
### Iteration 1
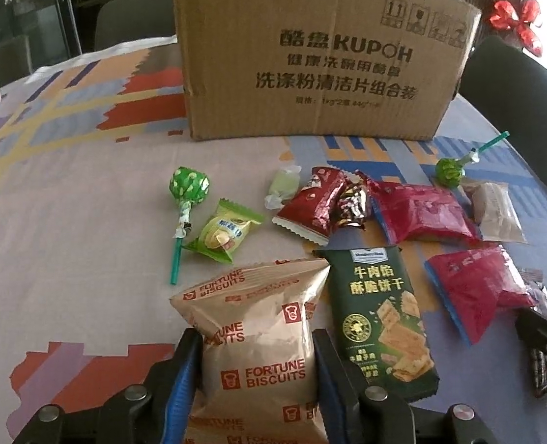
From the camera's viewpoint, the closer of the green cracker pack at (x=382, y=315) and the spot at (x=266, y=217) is the green cracker pack at (x=382, y=315).
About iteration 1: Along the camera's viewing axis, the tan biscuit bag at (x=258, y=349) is 8.8 cm out.

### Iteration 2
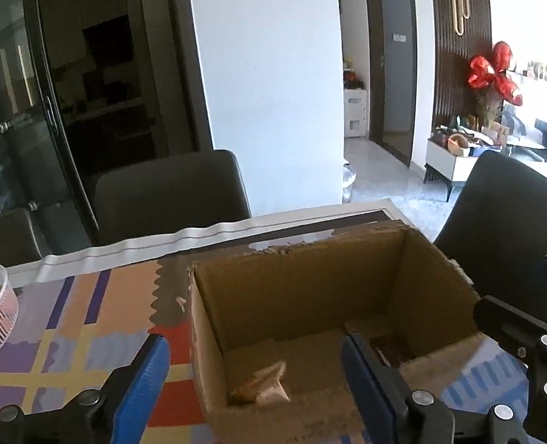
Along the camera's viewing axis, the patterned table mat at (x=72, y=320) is 39.9 cm out.
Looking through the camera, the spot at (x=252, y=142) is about 129.1 cm away.
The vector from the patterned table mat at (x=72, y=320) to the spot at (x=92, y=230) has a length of 125.6 cm.
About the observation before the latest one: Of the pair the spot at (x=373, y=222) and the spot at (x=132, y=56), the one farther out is the spot at (x=132, y=56).

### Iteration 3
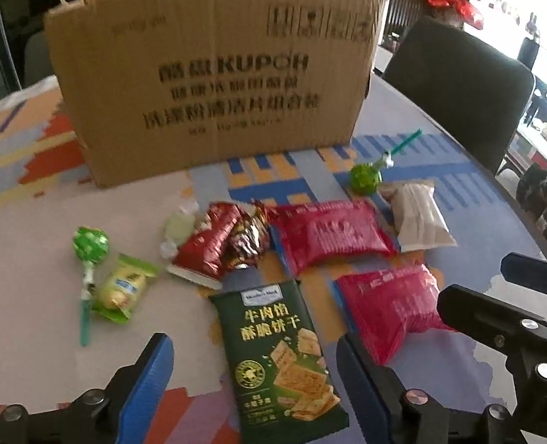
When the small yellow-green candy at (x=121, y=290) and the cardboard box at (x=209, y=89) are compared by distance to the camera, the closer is the small yellow-green candy.
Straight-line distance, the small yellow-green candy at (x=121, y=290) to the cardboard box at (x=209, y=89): 14.0 cm.

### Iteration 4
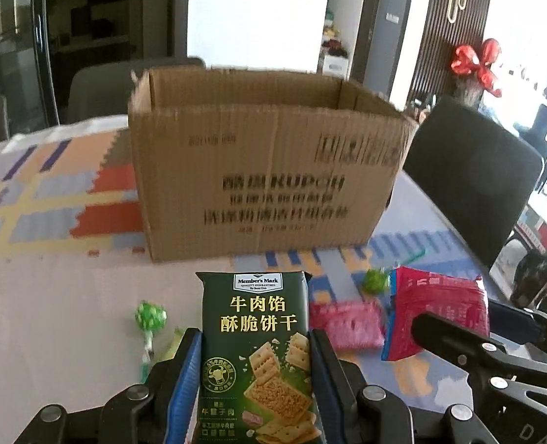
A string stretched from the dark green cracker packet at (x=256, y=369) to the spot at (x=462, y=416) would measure 7.5 cm.
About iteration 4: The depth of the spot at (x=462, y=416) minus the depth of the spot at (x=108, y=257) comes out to -20.9 cm.
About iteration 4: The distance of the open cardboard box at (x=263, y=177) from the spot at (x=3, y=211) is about 37.8 cm.
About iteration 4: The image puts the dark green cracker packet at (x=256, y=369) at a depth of 10.3 cm.
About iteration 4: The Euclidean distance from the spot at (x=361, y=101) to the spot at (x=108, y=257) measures 31.4 cm.
